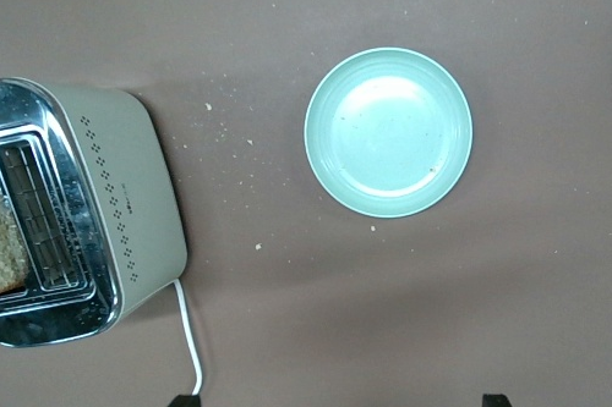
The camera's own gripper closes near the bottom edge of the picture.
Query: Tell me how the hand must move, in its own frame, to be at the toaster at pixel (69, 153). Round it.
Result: Left 26 centimetres, then up 10 centimetres, then forward 26 centimetres
